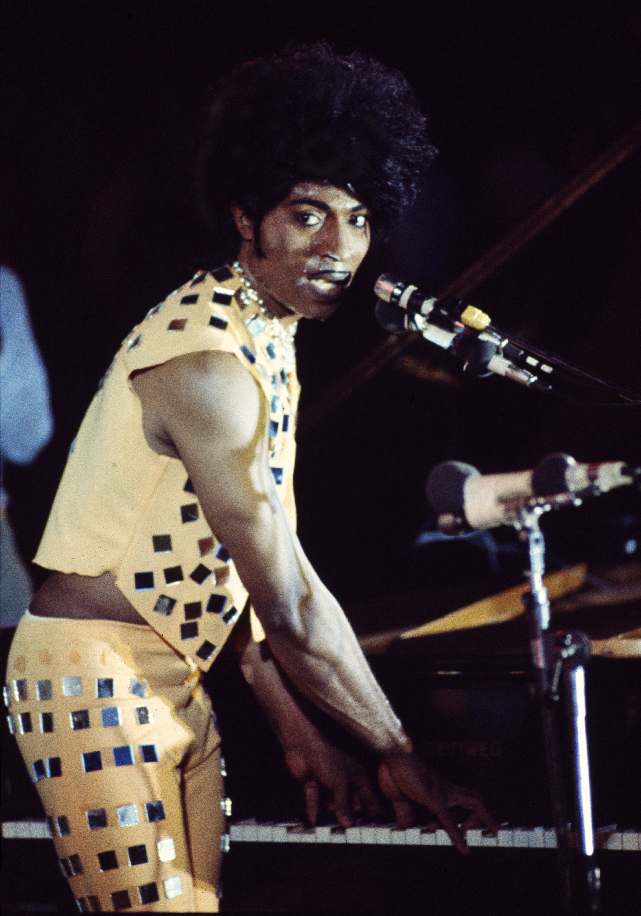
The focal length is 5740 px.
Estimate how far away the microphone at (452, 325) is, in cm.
622.3
